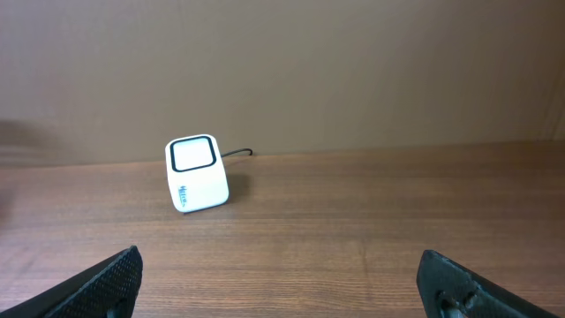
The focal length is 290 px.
How much further along its pointing direction must the tool tip go to reach the level of the white scanner? Roughly is fine. -> 0.32 meters
side-to-side offset of the white scanner from fingertips
Roughly is fine. -> Left: 0.13 meters
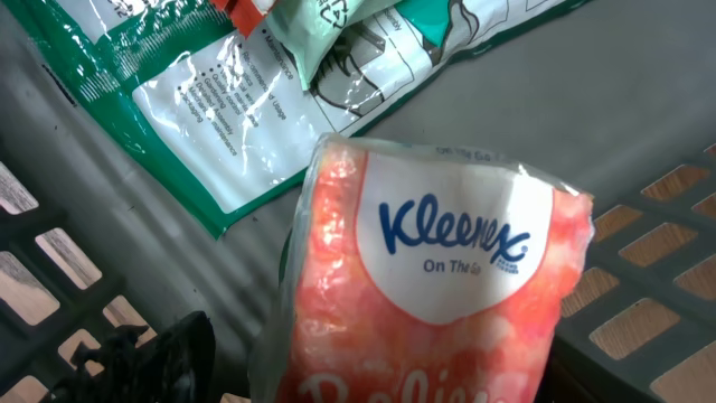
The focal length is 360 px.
How much further along its pointing direction must the tool tip go to reach the level of the green packet at x=187, y=88? Roughly is fine. -> 0.07 meters
side-to-side offset of the green packet at x=187, y=88 from fingertips
Roughly is fine. -> Left: 0.07 meters
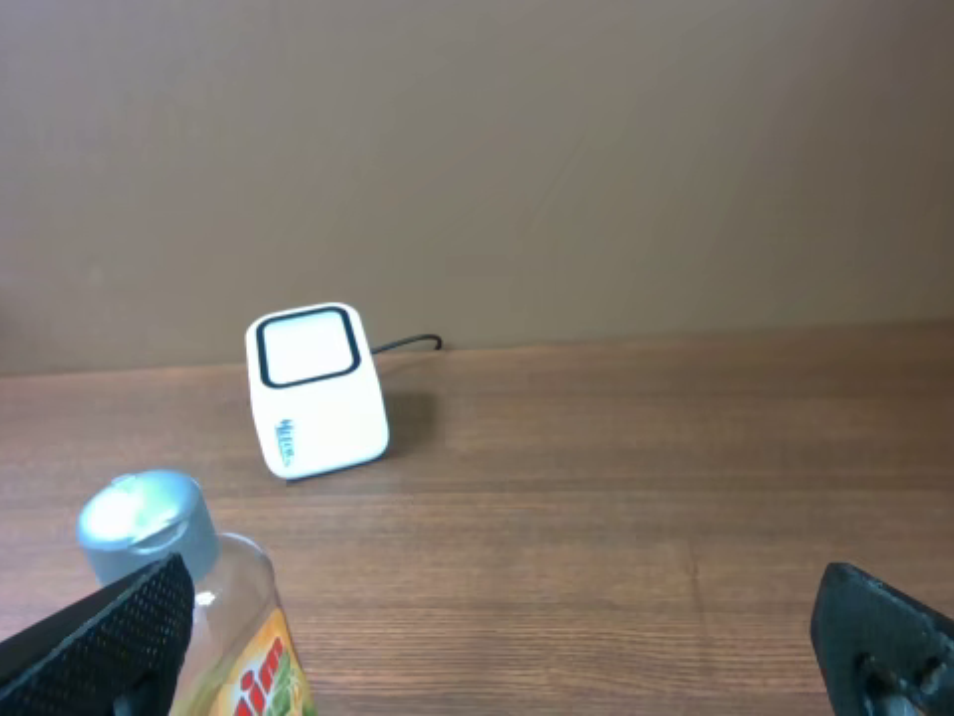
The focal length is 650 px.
How much further along its pointing direction must the tool tip go to reach the level of the white scanner? Roughly is fine. -> 0.32 meters
side-to-side offset of the white scanner from fingertips
Roughly is fine. -> Left: 0.13 meters
